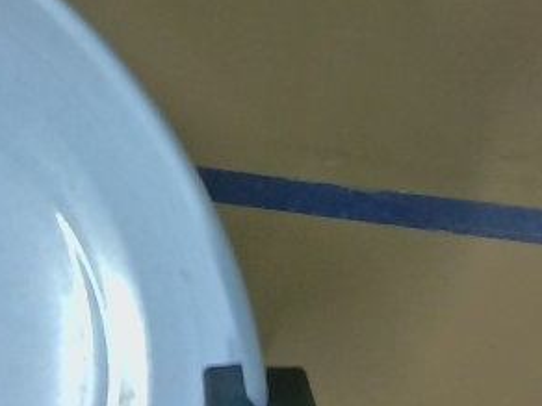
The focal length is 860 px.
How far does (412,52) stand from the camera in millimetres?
202

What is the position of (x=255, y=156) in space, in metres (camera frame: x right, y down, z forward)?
(-0.004, -0.012, 0.216)

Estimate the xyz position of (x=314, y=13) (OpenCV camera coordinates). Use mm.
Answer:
(10, -44, 200)

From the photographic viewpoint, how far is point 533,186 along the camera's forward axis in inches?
8.38

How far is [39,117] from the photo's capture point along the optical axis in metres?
0.171

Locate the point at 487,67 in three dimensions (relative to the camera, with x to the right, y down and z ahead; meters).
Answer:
(0.050, -0.031, 0.202)

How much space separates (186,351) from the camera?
0.173 m

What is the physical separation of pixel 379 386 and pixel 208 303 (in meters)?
0.093

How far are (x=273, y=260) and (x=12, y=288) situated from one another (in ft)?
0.233

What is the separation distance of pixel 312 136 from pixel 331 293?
44mm

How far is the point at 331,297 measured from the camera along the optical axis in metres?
0.231

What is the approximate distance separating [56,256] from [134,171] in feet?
0.095

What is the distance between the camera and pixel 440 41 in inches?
7.88

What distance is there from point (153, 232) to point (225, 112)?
54 millimetres

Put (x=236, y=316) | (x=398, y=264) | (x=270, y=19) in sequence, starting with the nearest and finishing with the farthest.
(x=236, y=316)
(x=270, y=19)
(x=398, y=264)

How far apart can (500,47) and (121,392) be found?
0.114 metres

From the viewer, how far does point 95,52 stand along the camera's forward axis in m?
0.163

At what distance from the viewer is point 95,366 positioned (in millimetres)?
186

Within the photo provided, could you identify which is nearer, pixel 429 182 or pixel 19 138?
pixel 19 138

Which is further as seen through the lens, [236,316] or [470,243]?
[470,243]

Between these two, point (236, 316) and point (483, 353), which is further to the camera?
point (483, 353)

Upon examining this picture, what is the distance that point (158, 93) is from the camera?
210 mm

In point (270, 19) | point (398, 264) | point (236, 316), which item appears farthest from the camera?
point (398, 264)
